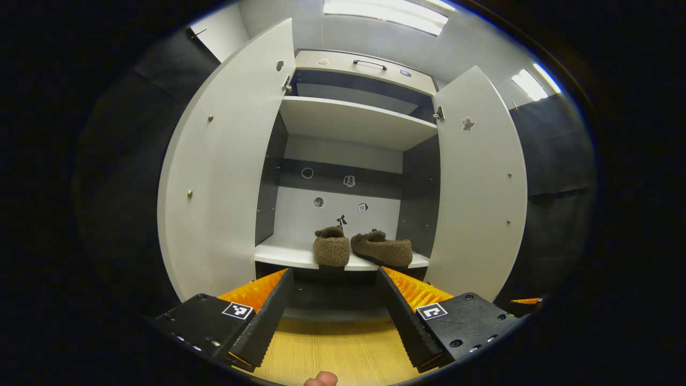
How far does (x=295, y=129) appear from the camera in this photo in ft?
1.95

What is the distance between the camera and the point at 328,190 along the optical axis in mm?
667

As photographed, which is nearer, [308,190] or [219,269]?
[219,269]

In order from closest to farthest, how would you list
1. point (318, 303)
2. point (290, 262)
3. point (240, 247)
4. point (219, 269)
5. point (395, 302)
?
1. point (395, 302)
2. point (219, 269)
3. point (240, 247)
4. point (290, 262)
5. point (318, 303)

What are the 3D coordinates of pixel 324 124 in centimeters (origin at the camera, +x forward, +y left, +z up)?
(54.3, 6.0, 27.5)

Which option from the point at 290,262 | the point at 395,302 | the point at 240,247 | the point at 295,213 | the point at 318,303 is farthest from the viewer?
the point at 295,213

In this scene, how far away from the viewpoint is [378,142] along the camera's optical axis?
25.65 inches

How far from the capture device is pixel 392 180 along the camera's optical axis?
712 millimetres

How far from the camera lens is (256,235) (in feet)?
1.37

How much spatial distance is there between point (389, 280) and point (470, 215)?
12.38 inches

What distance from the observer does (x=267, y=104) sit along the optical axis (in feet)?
0.95

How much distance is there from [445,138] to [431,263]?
41.7 centimetres

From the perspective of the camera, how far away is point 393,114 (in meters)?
0.42

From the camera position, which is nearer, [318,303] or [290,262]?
[290,262]

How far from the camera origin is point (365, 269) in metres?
0.39

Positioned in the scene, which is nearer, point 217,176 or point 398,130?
point 217,176

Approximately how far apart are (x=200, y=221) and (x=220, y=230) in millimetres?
57

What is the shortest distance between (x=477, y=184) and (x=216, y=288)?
20.68 inches

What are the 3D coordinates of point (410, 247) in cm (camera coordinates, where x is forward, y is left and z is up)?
(35.3, -15.6, -13.8)

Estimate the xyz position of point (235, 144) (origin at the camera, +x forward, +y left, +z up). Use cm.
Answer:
(21.0, 15.9, 8.6)

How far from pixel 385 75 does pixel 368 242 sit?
0.59 m

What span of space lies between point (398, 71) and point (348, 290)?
0.97 m

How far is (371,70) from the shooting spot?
0.41 m
